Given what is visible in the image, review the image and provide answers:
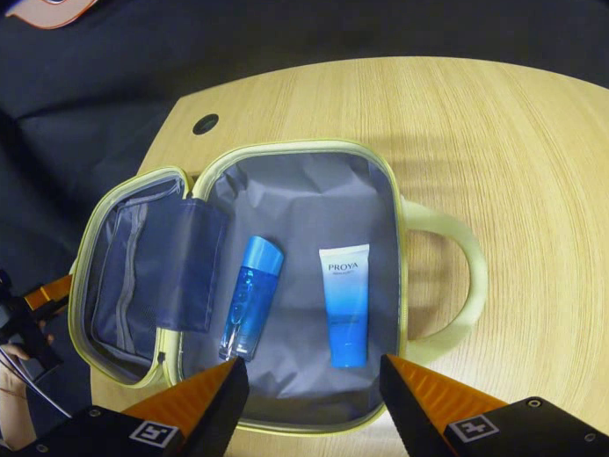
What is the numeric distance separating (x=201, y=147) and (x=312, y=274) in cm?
32.4

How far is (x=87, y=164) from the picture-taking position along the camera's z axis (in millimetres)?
574

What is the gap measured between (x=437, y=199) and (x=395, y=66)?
0.973ft

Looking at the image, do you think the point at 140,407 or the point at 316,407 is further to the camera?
the point at 316,407

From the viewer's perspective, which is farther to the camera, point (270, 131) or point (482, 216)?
point (270, 131)

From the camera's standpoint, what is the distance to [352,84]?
1.305 feet

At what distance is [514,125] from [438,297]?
29.6cm

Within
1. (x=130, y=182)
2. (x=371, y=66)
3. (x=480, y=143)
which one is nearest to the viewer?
(x=480, y=143)

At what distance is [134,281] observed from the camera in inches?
12.61

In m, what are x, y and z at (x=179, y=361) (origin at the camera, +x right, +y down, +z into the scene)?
(-0.120, 0.143, 0.223)

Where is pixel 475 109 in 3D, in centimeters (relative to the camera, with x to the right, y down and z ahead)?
(24.3, -19.7, 31.6)

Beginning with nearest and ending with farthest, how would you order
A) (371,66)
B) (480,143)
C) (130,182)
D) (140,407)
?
(140,407), (480,143), (130,182), (371,66)

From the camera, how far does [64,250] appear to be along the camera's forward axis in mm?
641

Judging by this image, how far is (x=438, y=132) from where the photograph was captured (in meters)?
0.319

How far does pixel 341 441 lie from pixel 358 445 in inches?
0.71

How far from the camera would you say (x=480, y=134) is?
0.301 metres

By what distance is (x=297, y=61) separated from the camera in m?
0.424

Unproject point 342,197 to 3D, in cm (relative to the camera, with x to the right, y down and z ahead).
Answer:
(4.1, -3.9, 30.4)

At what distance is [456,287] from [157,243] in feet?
1.171

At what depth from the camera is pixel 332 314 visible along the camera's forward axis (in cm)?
23.8

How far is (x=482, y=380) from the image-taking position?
19.4 centimetres

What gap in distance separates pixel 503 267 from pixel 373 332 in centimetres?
15.5

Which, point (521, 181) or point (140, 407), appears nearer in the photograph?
point (140, 407)
